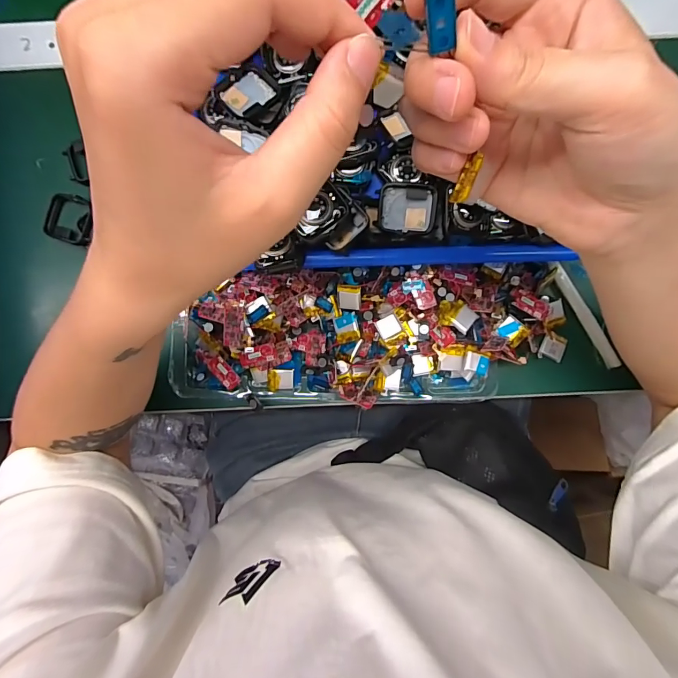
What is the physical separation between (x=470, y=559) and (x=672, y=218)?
0.707 ft

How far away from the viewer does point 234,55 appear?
0.101 meters

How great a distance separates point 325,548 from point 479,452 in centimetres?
23.0

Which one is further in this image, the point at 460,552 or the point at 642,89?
the point at 460,552

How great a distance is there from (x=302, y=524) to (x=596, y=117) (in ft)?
0.905

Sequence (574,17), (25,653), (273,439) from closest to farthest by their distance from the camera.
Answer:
(574,17) → (25,653) → (273,439)

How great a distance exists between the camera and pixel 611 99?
12.0cm

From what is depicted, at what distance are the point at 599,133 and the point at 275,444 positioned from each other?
18.45 inches

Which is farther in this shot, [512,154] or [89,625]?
[89,625]

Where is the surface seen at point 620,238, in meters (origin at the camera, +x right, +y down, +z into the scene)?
(0.118, -0.042, 0.170)

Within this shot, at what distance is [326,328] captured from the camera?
1.066 feet

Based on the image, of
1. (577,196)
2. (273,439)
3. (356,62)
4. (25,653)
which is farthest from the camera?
(273,439)

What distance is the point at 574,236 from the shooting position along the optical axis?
0.565 ft

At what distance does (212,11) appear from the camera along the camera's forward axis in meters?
0.092

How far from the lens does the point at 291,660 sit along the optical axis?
19.8cm

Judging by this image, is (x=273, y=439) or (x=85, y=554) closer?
(x=85, y=554)

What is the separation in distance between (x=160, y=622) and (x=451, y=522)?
192 millimetres

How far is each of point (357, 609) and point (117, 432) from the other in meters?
0.182

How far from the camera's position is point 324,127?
0.369ft

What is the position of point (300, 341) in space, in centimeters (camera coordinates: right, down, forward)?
(-3.1, 0.2, 32.3)

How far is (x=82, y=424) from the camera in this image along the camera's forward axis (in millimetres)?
238

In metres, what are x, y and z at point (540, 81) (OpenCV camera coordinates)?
(0.061, -0.078, 0.122)

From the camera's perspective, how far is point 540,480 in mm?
414
